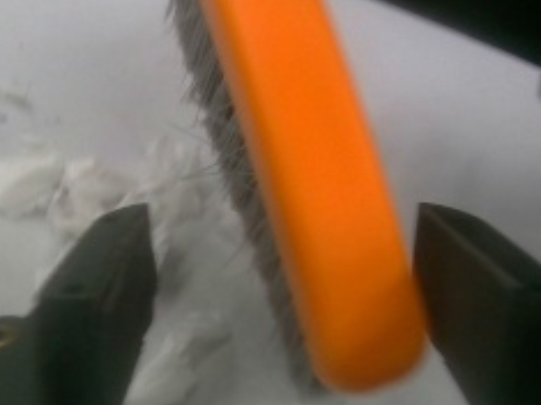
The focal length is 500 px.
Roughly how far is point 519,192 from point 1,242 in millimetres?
245

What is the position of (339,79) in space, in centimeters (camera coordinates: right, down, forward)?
(1.5, -2.8, 11.4)

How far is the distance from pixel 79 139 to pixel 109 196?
0.040 m

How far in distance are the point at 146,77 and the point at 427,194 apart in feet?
0.499

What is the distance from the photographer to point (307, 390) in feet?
0.498

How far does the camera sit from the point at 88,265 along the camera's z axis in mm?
77

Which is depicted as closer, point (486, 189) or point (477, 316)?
point (477, 316)

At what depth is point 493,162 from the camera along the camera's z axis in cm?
28.5

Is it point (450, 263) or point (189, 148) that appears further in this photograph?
point (189, 148)

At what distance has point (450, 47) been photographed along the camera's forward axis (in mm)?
401

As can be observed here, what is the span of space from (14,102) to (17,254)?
0.291ft

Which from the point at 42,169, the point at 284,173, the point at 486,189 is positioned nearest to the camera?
the point at 284,173

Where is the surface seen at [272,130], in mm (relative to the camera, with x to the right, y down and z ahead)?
(0, -16, 111)

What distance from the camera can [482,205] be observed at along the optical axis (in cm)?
25.0

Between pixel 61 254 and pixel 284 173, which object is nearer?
pixel 284 173

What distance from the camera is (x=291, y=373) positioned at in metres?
0.154

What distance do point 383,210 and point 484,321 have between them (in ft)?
0.080

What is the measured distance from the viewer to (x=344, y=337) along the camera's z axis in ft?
0.289

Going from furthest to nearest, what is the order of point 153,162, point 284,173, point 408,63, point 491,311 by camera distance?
point 408,63 → point 153,162 → point 284,173 → point 491,311

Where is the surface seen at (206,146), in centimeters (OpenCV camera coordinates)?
(-2.9, -2.5, 22.4)

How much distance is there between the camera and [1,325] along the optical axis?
66mm

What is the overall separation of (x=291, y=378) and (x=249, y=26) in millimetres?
103

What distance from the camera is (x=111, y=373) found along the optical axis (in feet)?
0.236
